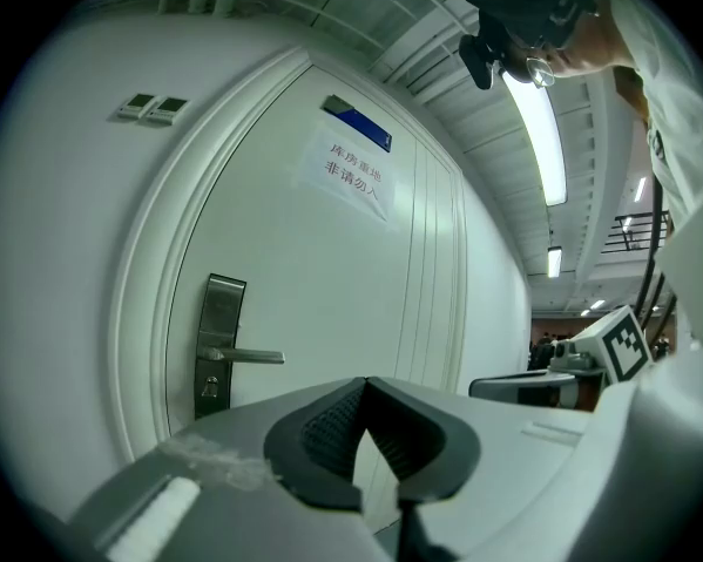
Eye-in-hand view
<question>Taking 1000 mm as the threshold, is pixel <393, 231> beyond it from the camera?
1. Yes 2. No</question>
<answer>2</answer>
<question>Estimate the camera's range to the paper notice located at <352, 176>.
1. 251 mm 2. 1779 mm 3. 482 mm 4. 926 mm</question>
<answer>3</answer>
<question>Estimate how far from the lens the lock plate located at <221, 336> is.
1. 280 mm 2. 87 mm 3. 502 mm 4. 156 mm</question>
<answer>1</answer>
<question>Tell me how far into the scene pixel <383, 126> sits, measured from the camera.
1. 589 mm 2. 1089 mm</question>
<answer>1</answer>
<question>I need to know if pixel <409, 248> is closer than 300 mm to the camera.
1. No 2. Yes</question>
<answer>1</answer>
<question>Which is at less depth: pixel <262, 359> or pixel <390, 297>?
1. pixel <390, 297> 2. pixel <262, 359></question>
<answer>2</answer>
